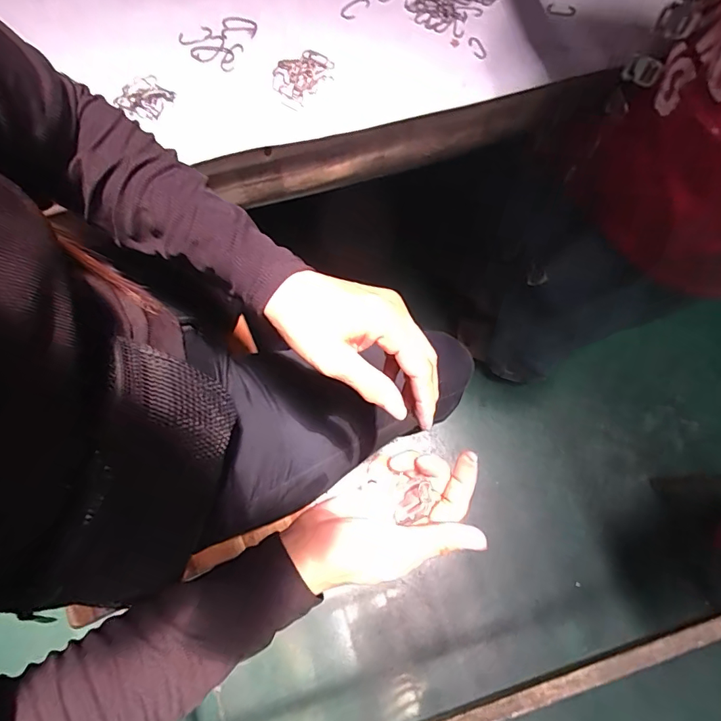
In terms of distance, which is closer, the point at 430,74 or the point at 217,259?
the point at 217,259

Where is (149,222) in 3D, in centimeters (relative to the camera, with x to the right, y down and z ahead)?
(-14.3, -9.4, 31.4)

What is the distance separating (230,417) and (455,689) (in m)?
1.02

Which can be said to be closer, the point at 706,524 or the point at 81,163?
the point at 81,163

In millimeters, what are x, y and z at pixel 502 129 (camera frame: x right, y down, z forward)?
(178, -288, 579)

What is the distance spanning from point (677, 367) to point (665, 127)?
0.92m

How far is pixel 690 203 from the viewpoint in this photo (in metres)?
0.53

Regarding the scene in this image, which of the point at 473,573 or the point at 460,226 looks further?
the point at 473,573

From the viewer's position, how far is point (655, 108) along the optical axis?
1.612 ft

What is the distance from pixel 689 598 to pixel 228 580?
1.15 metres

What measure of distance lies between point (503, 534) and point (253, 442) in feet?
3.00

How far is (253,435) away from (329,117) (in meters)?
0.35

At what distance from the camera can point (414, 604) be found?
108.6 cm

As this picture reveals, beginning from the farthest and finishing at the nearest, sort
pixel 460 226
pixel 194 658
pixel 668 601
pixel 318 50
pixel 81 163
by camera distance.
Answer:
pixel 668 601 → pixel 460 226 → pixel 318 50 → pixel 81 163 → pixel 194 658

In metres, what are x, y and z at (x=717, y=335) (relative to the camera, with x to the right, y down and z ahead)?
(0.938, -0.066, 1.218)

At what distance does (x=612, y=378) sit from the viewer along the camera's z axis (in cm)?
119.4

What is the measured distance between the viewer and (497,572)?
1.12 metres

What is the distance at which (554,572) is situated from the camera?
1.13m

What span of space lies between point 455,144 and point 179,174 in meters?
0.38

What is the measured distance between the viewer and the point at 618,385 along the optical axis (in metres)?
1.20

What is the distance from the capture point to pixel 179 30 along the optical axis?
0.52 meters

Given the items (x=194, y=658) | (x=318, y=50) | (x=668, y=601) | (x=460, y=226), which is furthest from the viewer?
(x=668, y=601)

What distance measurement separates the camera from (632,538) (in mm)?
1125
